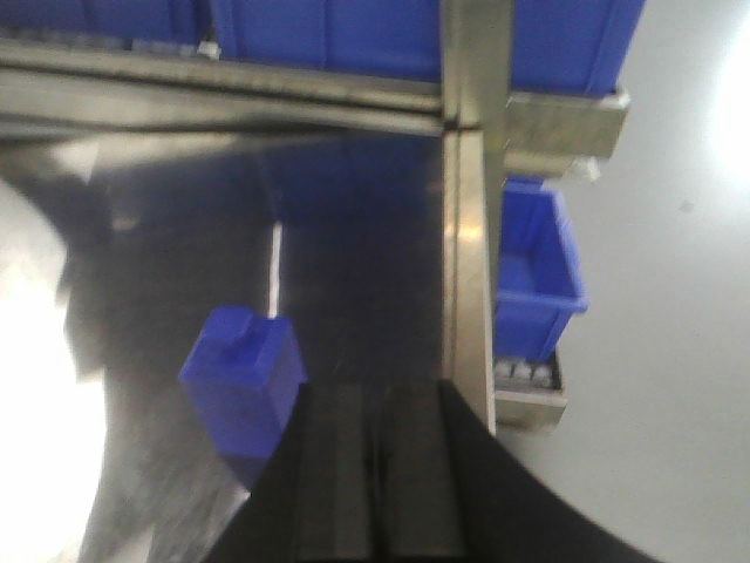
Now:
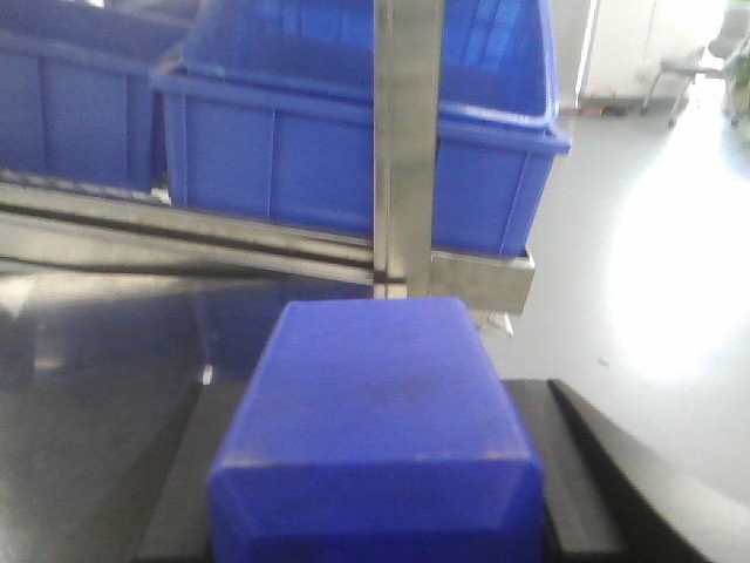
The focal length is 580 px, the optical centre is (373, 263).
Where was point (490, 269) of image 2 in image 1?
[574, 111]
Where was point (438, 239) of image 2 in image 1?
[520, 79]
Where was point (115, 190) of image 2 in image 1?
[163, 45]
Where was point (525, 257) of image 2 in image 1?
[616, 95]
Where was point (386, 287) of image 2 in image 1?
[458, 136]
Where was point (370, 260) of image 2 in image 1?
[439, 109]
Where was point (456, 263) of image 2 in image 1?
[535, 107]
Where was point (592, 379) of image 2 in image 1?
[671, 228]
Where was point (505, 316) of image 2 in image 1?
[591, 161]
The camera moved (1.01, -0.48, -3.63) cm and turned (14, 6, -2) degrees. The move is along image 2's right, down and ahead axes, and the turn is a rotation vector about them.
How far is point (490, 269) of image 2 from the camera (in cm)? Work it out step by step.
Match in image 1: (574, 111)
Lens distortion: small
Corrected for the turn = (574, 111) rotated by (-14, -6, 2) degrees = (505, 264)
Parallax in x = 505 - 490 = 15 px
Pixels from centre = 505 - 373 = 132 px
Depth = (focal length * move right - pixels from centre * move ahead) / parallax = (580 * 1.01 - 132 * (-3.63)) / 15 = (585.8 - (-479.16)) / 15 = 1064.96 / 15 = 71.0 cm
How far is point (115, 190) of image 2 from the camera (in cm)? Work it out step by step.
Match in image 1: (163, 45)
Lens distortion: small
Corrected for the turn = (163, 45) rotated by (-14, -6, 2) degrees = (112, 182)
Parallax in y = 182 - 190 = -8 px, too small to triangulate
Depth by eye ≈ 79.9 cm
